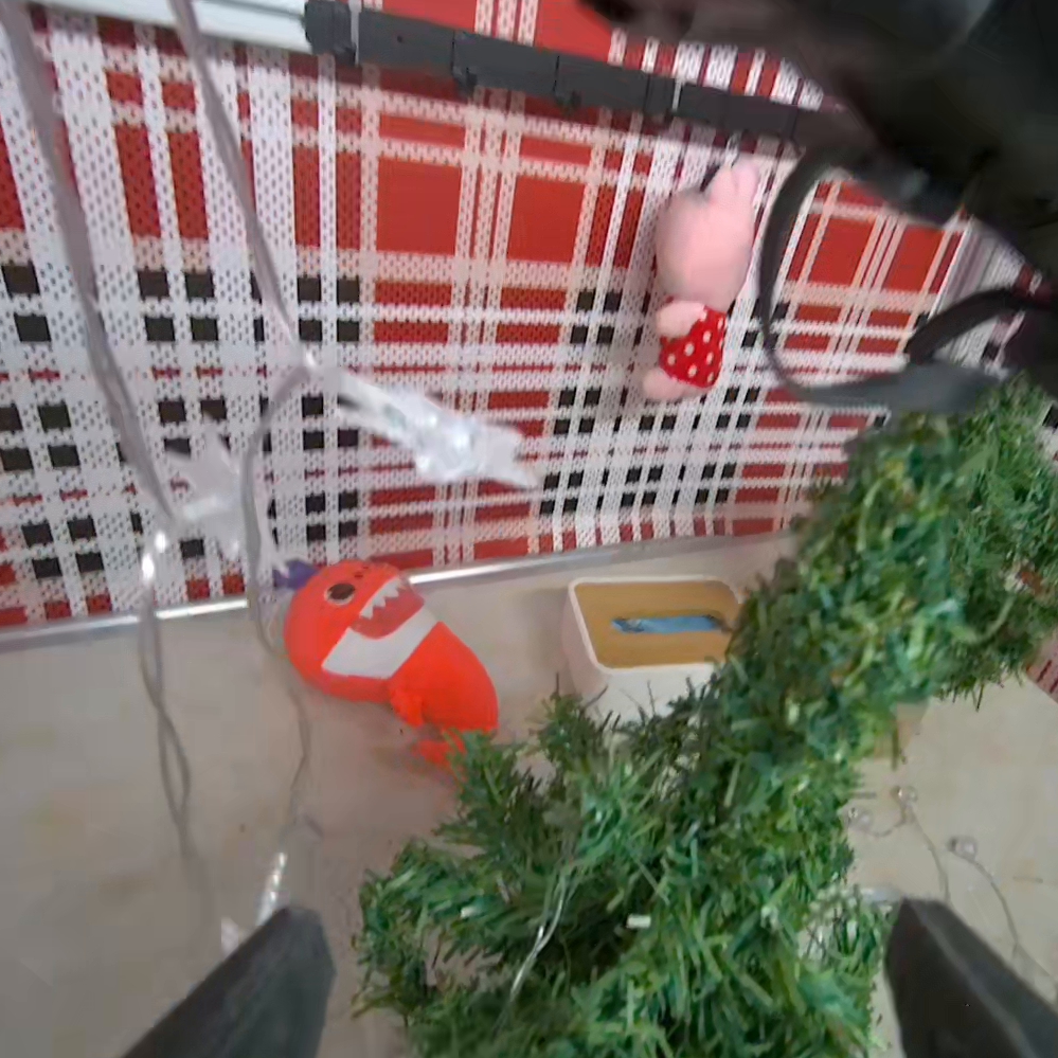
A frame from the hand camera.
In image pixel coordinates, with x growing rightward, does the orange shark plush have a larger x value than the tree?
no
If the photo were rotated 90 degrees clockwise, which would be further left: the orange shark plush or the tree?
the tree
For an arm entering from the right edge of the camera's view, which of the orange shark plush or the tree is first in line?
the tree
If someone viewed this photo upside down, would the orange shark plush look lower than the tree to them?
yes
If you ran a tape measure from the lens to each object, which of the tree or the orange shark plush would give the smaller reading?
the tree
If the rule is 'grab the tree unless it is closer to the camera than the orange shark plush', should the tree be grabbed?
no
